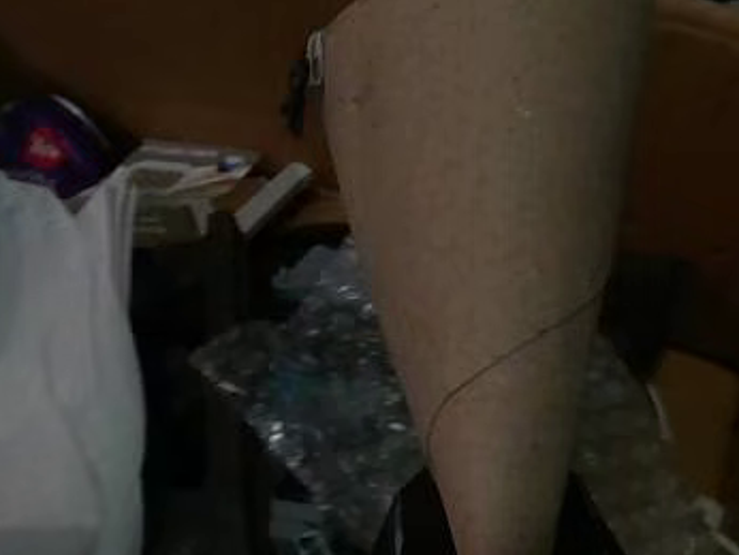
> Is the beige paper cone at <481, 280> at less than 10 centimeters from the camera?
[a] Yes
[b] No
[a]
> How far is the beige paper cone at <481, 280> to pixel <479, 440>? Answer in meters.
0.016 meters
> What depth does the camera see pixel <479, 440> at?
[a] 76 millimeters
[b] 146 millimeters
[a]
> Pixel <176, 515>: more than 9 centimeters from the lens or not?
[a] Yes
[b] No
[a]
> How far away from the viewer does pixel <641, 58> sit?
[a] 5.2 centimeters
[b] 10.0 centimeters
[b]
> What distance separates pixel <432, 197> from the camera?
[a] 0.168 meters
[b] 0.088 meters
[b]
